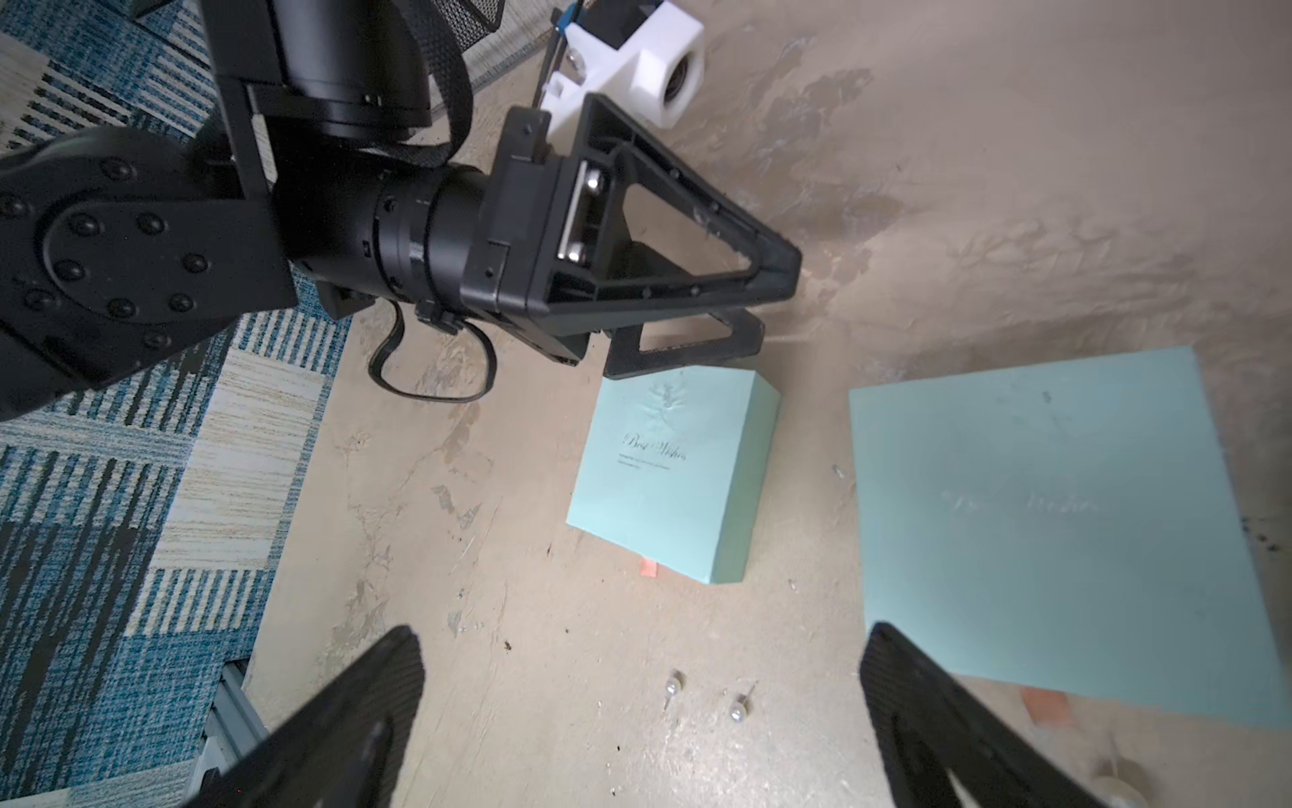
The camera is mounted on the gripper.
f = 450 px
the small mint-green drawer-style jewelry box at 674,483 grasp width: 10 cm
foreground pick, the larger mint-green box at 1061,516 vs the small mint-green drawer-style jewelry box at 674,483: the larger mint-green box
